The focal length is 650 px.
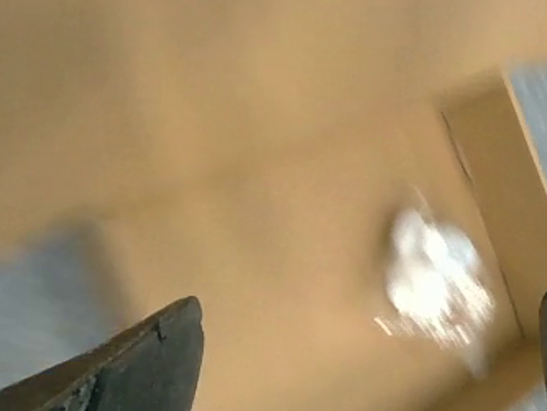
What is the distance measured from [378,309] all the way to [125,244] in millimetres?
154

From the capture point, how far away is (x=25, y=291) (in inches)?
11.95

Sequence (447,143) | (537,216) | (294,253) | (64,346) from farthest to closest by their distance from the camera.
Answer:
(447,143) → (537,216) → (294,253) → (64,346)

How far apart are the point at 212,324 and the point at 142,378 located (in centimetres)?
22.4

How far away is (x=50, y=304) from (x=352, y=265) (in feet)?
0.542

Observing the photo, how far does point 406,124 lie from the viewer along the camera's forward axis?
0.420m

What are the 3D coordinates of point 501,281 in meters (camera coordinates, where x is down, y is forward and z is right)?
(0.054, 0.437, 0.161)

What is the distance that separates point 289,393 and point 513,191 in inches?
7.80

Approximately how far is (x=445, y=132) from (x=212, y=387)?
230 millimetres

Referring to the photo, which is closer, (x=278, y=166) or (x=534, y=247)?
(x=278, y=166)

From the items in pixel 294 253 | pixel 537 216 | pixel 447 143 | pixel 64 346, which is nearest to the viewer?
pixel 64 346

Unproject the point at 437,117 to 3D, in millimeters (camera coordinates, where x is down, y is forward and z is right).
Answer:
(-61, 434, 113)

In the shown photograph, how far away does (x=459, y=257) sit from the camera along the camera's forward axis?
41.9 cm

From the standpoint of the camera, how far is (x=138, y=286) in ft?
1.052

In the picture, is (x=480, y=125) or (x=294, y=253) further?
(x=480, y=125)

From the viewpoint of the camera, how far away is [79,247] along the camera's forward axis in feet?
1.037

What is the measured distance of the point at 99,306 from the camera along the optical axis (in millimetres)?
316

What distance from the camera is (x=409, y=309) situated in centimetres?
39.7

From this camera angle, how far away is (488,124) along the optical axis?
412mm

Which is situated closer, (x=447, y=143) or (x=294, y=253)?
(x=294, y=253)

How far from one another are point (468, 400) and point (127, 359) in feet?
1.070

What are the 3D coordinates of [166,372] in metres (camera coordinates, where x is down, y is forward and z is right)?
(0.033, 0.129, -0.021)

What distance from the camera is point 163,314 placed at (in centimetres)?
13.8
